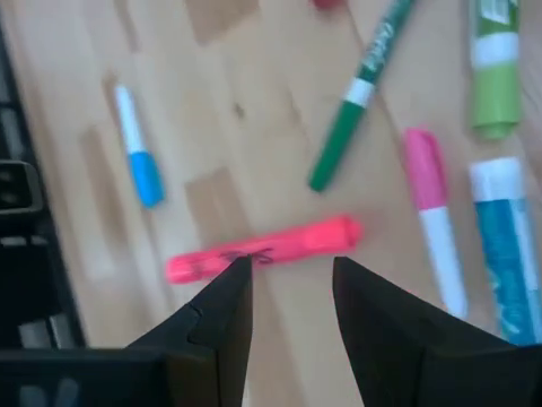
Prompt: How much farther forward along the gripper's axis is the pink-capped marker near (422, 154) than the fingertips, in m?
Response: Something like 0.063 metres.

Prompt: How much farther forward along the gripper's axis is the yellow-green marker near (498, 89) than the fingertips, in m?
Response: Something like 0.055 metres.

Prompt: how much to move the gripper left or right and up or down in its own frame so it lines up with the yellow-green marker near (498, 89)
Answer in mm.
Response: It's 85 millimetres right and 48 millimetres up.

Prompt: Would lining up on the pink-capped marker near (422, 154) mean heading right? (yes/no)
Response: yes

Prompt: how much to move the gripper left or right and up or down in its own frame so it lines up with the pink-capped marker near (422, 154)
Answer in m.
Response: It's 0.062 metres right and 0.020 metres up in the gripper's frame.

